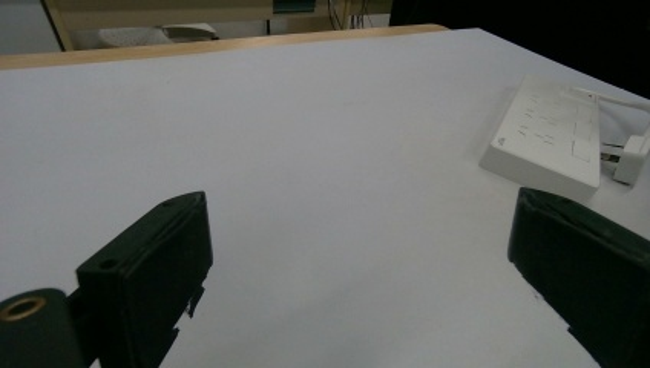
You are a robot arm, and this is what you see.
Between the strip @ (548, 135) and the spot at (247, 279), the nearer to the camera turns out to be the spot at (247, 279).
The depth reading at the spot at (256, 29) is 205 centimetres.
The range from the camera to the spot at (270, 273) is 19 centimetres.
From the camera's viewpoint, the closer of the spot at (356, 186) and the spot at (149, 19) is the spot at (356, 186).
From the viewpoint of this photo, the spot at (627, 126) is 39 centimetres away.
